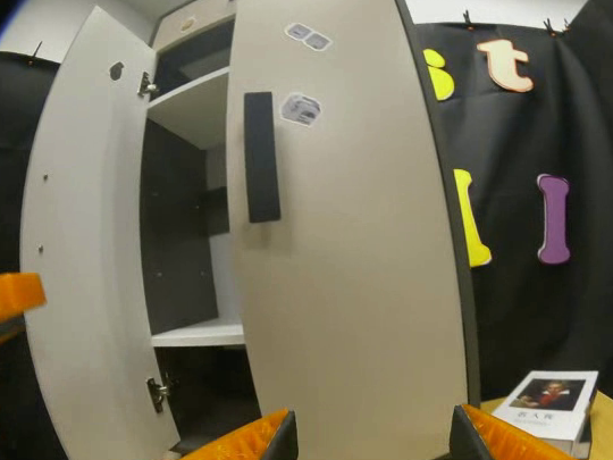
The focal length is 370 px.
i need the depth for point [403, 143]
roughly 41.2 cm

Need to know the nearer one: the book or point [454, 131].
the book

